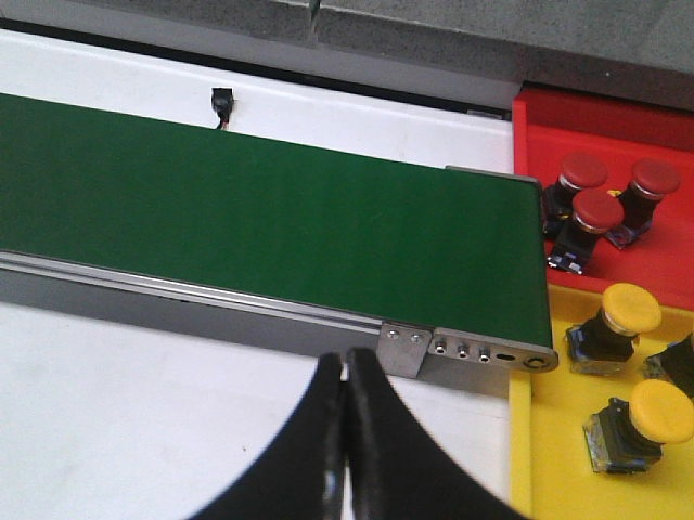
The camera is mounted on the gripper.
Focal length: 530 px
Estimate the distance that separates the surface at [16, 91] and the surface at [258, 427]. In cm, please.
44.6 cm
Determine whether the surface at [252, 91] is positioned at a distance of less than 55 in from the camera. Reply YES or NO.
YES
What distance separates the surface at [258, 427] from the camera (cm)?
36.5 cm
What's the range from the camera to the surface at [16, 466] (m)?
0.339 m
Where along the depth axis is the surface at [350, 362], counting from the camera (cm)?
10.7 cm
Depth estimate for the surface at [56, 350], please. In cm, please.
39.0 cm
